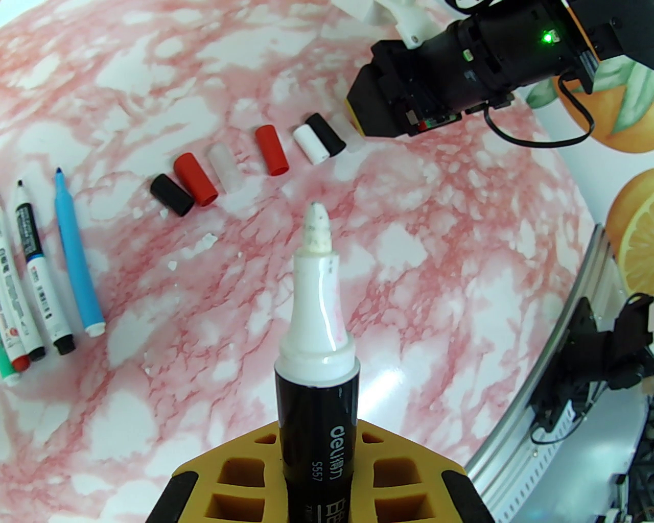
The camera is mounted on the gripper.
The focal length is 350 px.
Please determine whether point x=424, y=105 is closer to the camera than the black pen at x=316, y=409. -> no
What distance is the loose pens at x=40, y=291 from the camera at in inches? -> roughly 6.3 inches
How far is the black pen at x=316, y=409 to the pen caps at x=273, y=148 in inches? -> roughly 8.6 inches
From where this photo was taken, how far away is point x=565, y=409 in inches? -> roughly 12.4 inches
